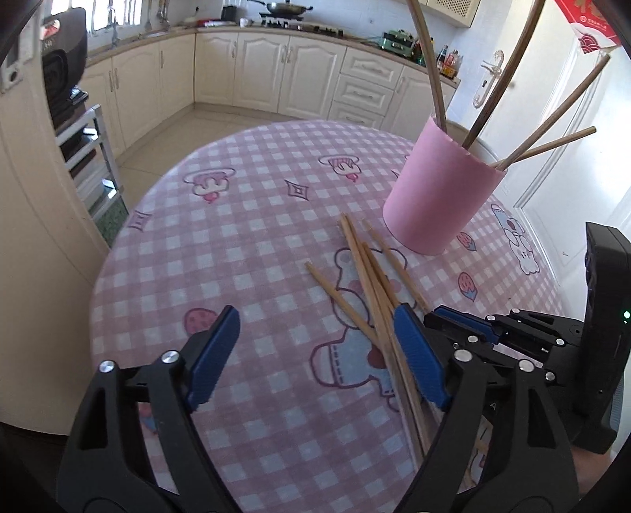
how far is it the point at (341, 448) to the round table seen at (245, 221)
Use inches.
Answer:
About 7.2in
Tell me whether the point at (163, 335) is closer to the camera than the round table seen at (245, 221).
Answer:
Yes
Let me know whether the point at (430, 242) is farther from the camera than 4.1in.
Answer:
Yes
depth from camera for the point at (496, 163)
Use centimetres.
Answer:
About 15.4cm
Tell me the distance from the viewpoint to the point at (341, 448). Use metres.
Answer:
About 0.106m
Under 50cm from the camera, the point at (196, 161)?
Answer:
Yes
